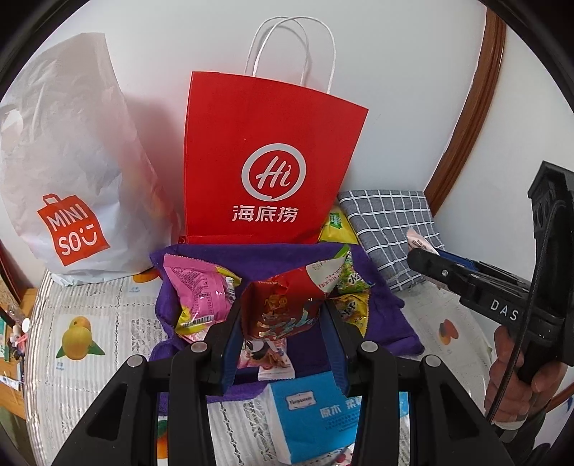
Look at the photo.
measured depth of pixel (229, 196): 274 millimeters
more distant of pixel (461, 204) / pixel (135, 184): pixel (461, 204)
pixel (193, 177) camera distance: 238 millimeters
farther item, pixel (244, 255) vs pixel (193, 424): pixel (244, 255)
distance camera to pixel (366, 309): 292 millimeters
